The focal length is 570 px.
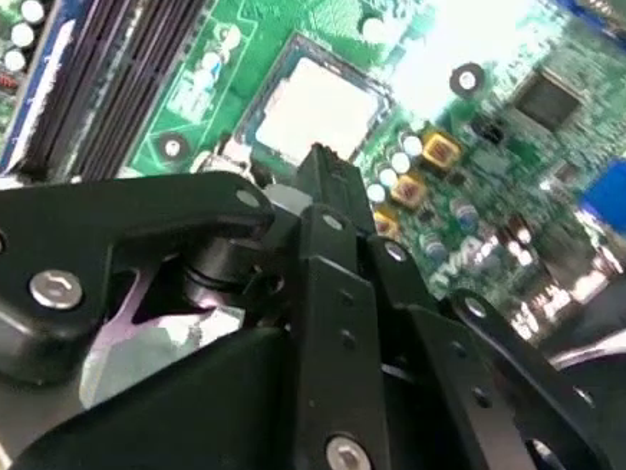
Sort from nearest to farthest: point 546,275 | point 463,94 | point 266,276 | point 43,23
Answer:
point 266,276 < point 43,23 < point 463,94 < point 546,275

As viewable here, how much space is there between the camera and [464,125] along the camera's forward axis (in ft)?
0.671

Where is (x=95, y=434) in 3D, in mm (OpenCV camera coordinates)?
(-23, 22, 60)

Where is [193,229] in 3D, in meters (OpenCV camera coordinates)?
(-0.022, -0.001, 0.103)

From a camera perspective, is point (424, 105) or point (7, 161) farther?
point (424, 105)

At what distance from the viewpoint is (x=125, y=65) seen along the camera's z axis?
18.3 cm

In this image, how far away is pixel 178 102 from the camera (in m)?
0.195

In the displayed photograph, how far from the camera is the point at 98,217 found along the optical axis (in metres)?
0.088

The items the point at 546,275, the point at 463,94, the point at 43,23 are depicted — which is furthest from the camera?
the point at 546,275

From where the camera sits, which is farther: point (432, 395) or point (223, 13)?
point (223, 13)

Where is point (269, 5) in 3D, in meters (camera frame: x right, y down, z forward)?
(-0.014, -0.074, 0.179)

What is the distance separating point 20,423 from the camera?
0.215 feet

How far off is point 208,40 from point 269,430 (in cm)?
14.6

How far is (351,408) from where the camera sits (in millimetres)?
74

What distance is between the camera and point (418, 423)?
8.8 centimetres

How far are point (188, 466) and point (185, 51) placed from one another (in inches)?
6.02

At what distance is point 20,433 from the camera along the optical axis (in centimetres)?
6.5

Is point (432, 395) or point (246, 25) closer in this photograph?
point (432, 395)

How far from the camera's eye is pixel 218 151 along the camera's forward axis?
0.204 m

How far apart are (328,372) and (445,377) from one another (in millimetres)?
23

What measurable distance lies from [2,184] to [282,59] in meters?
0.103

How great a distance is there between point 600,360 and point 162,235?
14.4 cm

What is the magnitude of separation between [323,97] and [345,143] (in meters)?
0.019
